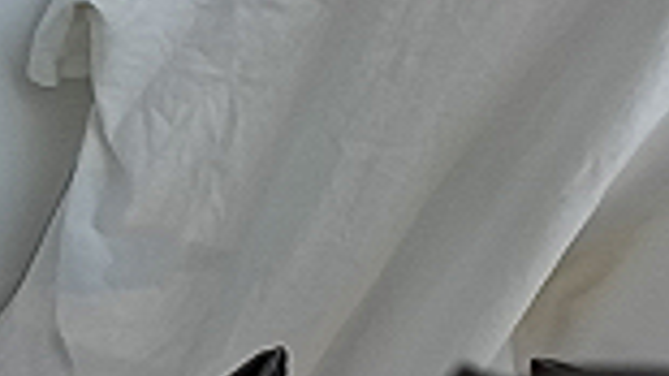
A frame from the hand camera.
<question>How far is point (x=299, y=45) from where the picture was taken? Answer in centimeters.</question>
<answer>About 28.9 cm from the camera.</answer>
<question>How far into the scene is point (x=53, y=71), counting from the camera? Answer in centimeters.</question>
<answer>About 29.2 cm from the camera.</answer>
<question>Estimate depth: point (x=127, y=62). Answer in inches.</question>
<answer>Approximately 11.2 in.</answer>
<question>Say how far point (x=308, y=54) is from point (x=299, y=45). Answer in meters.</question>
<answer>Roughly 0.009 m.</answer>
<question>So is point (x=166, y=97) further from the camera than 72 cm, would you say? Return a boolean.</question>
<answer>false</answer>
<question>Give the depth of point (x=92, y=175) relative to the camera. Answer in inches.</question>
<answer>Maybe 12.3 in.</answer>
